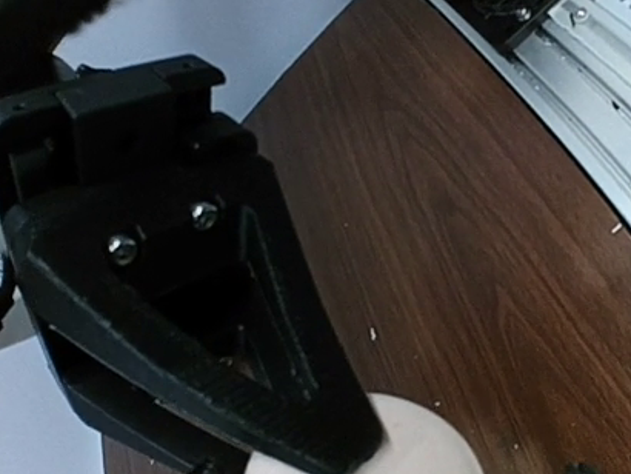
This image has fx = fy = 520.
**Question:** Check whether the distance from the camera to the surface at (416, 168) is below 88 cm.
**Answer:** yes

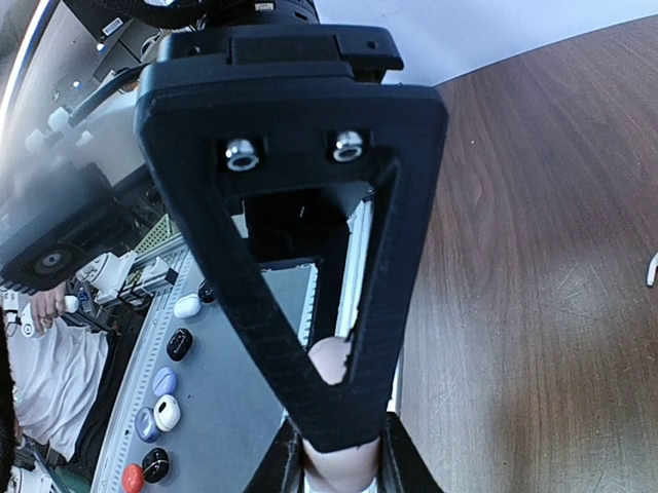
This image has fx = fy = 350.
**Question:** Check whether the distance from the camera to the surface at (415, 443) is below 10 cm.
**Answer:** no

